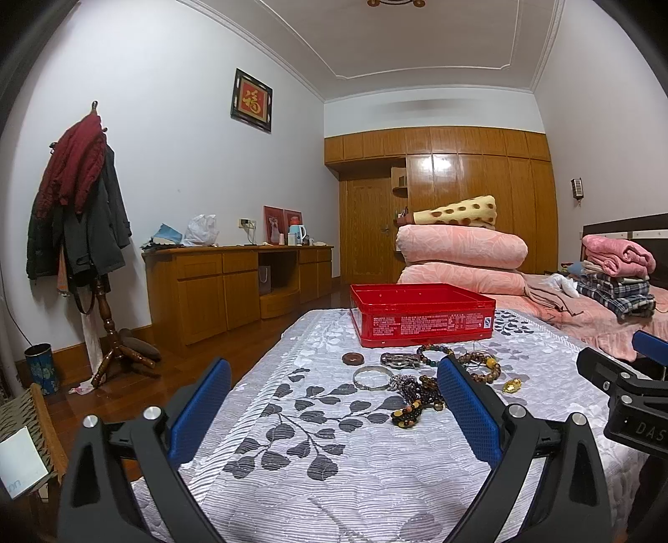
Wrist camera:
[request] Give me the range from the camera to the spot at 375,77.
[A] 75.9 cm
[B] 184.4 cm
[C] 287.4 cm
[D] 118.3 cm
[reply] C
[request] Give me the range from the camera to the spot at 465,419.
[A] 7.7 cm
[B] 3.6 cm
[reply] A
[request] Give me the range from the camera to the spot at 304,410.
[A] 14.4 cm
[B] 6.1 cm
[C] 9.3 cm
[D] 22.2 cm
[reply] D
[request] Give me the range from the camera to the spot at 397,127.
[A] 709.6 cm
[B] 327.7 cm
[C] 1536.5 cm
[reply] B
